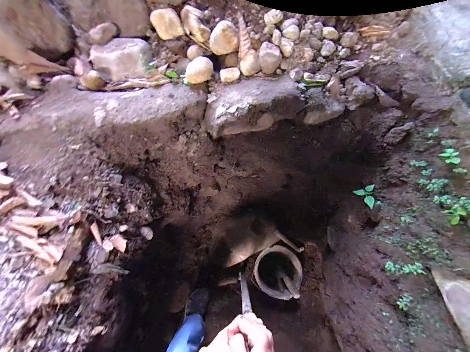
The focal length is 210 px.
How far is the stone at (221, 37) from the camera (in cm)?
57.1
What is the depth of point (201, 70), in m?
0.538
